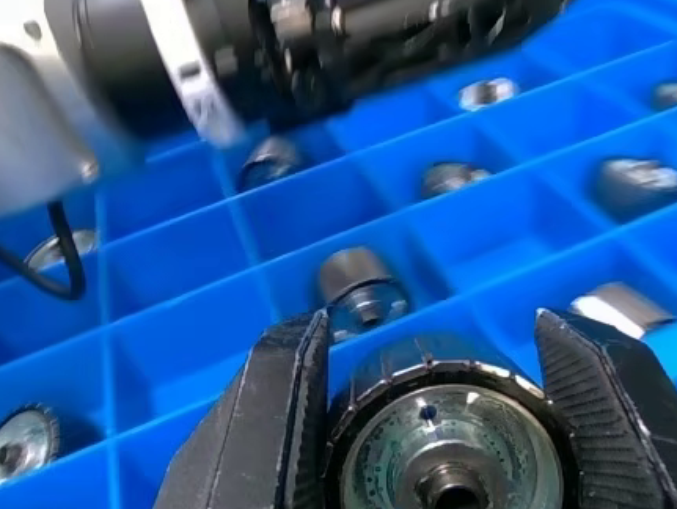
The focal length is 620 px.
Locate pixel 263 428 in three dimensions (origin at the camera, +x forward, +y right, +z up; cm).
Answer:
(6.8, -0.8, -1.9)

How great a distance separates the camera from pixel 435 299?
0.200 m

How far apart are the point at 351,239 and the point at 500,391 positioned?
13.5cm

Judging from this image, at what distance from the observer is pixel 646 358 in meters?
0.075

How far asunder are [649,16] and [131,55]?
0.232 metres

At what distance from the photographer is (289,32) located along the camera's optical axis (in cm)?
14.3

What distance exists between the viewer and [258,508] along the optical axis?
59 millimetres

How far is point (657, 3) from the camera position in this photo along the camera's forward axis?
272 mm

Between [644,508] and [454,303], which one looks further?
[454,303]

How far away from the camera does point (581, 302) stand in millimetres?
164

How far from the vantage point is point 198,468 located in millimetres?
65

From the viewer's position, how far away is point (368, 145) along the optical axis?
0.932 ft

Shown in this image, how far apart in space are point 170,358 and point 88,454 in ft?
0.147

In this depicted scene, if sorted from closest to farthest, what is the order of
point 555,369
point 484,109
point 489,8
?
point 555,369, point 489,8, point 484,109

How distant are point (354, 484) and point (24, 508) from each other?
0.406 feet

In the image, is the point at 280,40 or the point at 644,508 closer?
the point at 644,508

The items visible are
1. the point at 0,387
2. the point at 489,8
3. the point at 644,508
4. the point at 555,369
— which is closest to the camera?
the point at 644,508

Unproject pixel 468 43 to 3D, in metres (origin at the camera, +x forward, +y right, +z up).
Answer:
(0.145, 0.031, 0.049)

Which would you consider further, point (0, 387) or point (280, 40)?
point (0, 387)

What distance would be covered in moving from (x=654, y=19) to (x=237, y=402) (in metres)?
0.279

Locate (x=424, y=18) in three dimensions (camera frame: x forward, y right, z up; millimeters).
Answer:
(140, 20, 53)

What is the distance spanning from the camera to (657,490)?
5.9 centimetres

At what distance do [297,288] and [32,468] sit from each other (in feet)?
0.311
